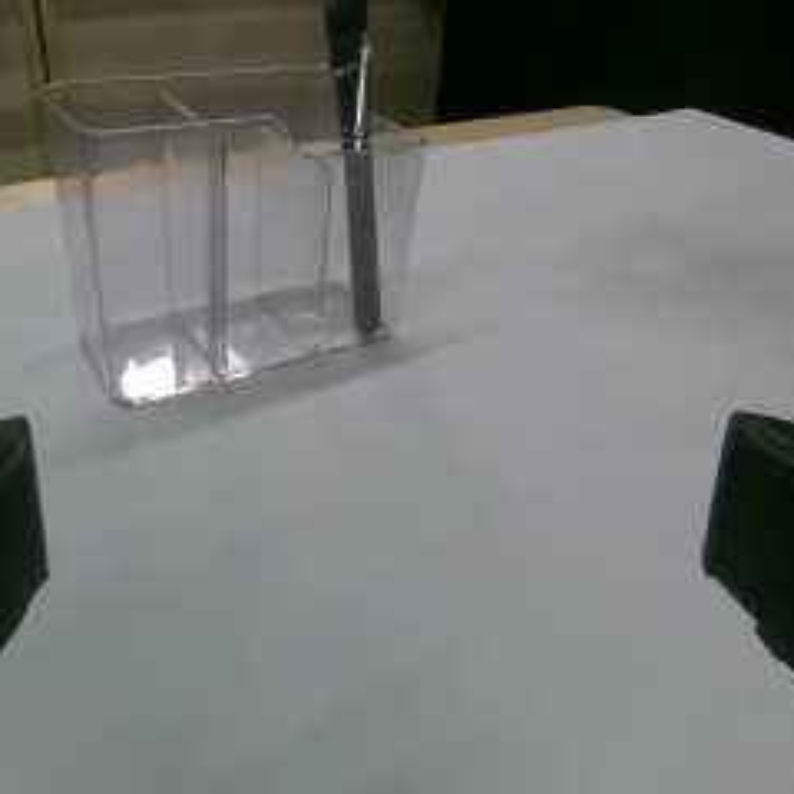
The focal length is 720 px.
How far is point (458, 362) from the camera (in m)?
0.304
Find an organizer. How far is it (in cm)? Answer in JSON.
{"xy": [210, 167], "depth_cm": 22.7}
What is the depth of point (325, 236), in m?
0.265
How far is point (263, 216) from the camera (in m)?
0.247
